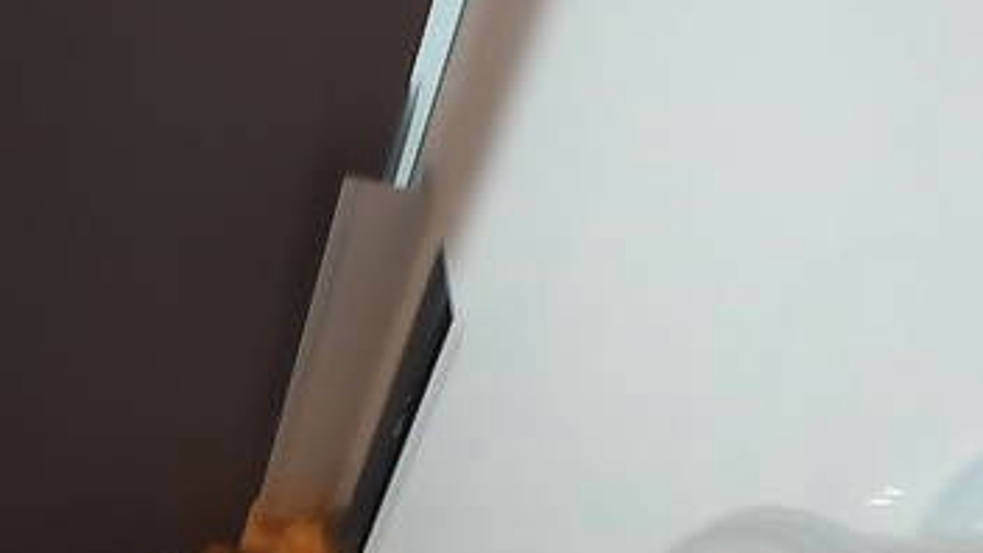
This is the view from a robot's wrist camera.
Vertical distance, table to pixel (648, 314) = 0 mm
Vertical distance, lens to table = 189 mm
